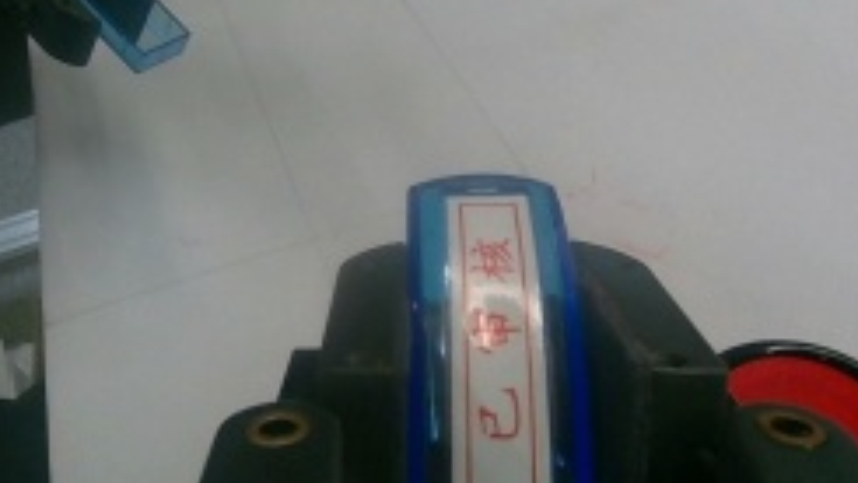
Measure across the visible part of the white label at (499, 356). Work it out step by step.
Real span ≈ 1.0 cm
Edge pixels: (453, 358), (544, 356)
Apparent span = √((544 − 453)² + (358 − 356)²) = 91 px
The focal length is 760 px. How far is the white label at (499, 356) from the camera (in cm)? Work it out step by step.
Distance = focal length × real span / apparent span = 760 × 1.0 / 91 = 8.4 cm
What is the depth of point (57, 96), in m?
0.384
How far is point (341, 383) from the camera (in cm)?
7.6
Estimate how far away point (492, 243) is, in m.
0.093
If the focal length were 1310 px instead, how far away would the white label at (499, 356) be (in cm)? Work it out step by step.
Distance = focal length × real span / apparent span = 1310 × 1.0 / 91 = 14.4 cm
